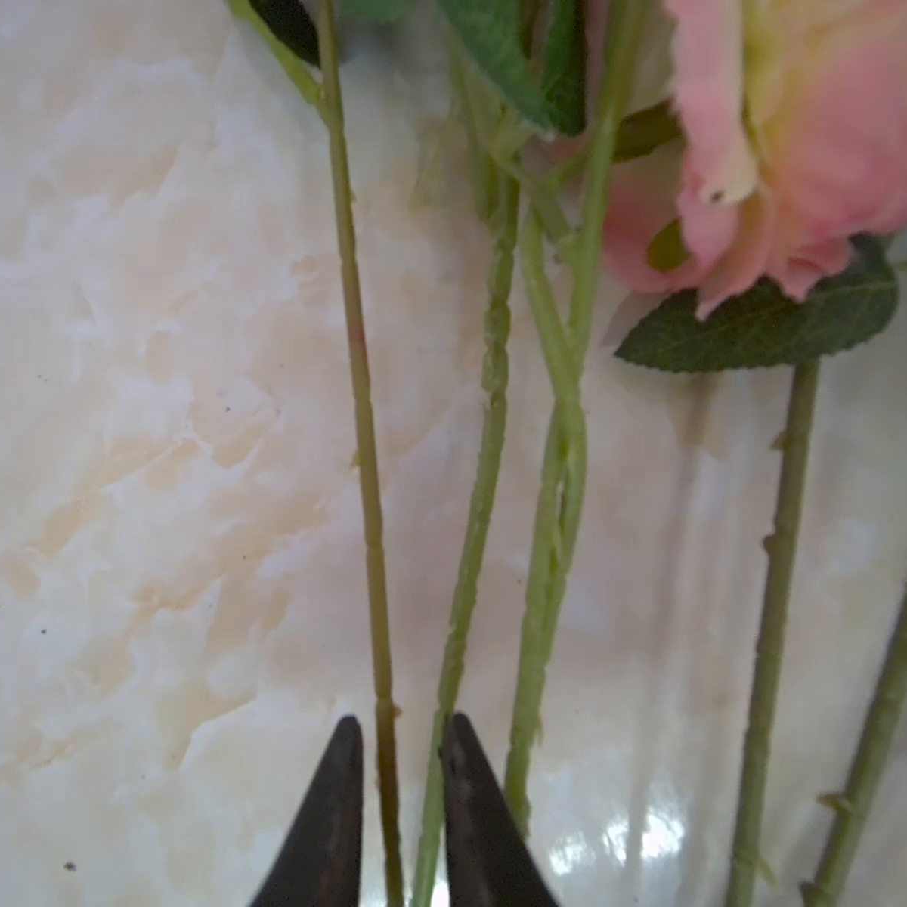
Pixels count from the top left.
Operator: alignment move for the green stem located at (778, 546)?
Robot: It needs 89 millimetres to the right and 17 millimetres up.
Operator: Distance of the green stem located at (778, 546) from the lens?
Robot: 117 millimetres or so.
